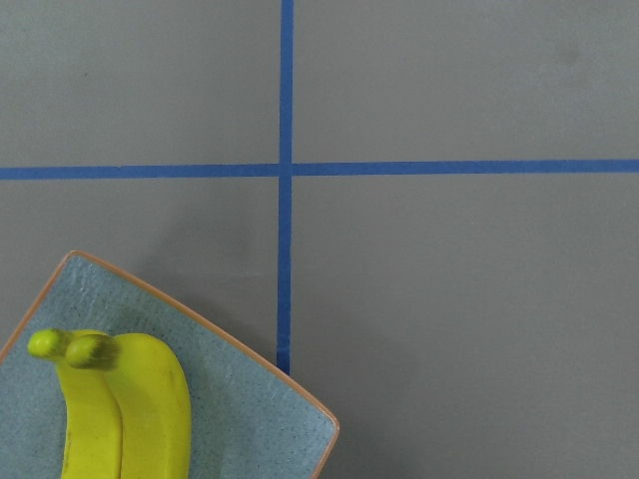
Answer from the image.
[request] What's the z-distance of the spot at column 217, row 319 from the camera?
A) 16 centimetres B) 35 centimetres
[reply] B
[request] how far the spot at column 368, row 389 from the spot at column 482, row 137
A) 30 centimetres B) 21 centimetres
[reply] B
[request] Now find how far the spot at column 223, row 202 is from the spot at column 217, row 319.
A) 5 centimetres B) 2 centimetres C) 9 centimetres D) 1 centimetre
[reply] C
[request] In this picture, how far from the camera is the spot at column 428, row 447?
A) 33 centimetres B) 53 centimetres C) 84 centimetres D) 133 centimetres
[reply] A
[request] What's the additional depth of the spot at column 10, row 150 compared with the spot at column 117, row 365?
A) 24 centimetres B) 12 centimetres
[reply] B
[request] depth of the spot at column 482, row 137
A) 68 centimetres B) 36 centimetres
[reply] B
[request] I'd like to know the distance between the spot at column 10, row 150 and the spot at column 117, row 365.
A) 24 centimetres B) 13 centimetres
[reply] A
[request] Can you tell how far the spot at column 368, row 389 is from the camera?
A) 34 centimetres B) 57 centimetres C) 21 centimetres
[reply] A
